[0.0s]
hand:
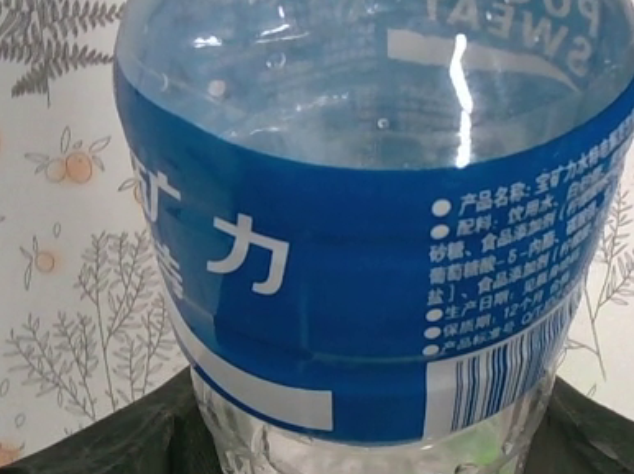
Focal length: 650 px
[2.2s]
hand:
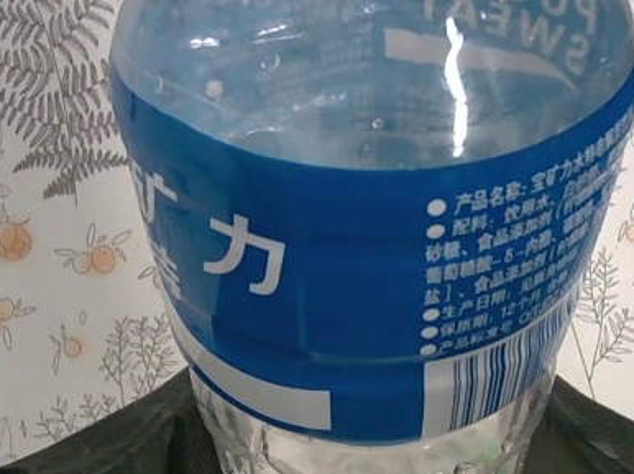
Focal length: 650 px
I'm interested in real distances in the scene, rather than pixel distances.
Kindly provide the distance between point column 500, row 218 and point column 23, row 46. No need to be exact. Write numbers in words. thirteen inches
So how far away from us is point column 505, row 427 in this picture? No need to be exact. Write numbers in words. four inches
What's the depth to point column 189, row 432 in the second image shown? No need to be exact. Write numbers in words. four inches
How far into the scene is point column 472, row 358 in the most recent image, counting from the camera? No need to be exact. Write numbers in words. three inches
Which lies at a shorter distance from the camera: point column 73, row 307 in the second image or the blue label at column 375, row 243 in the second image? the blue label at column 375, row 243 in the second image
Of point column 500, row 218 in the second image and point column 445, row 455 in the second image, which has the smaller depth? point column 500, row 218 in the second image
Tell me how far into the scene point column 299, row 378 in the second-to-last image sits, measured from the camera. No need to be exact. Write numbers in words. three inches
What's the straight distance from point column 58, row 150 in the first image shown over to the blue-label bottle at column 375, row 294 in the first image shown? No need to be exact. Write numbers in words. ten inches
